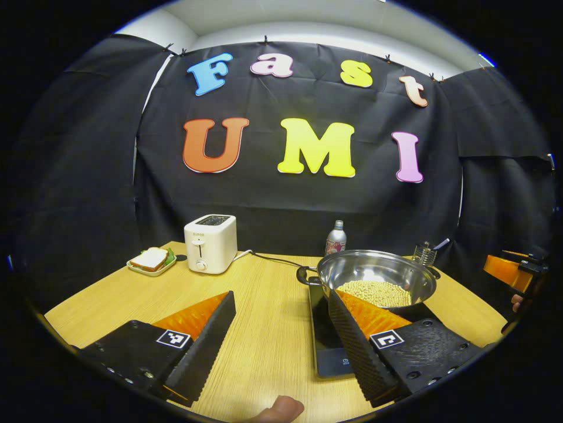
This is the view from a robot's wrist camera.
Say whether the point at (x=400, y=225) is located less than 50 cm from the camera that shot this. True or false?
False.

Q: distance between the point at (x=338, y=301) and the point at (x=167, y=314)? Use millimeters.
378 mm.

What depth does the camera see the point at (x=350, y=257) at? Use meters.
0.389 m.

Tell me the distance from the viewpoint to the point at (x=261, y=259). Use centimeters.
64.5 cm.

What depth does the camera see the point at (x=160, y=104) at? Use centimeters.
68.3 cm.

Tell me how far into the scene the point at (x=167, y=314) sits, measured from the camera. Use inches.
11.4 in.

